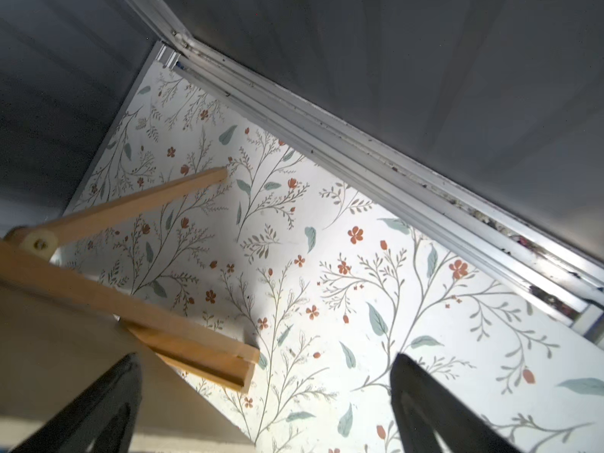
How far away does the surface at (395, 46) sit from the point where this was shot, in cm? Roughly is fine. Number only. 18
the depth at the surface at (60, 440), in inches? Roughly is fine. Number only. 2
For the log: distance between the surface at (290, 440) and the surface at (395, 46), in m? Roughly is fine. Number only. 0.35
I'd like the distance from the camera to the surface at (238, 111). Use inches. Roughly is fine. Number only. 14
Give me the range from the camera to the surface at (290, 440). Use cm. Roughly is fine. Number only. 29
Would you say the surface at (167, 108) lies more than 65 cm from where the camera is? Nope.
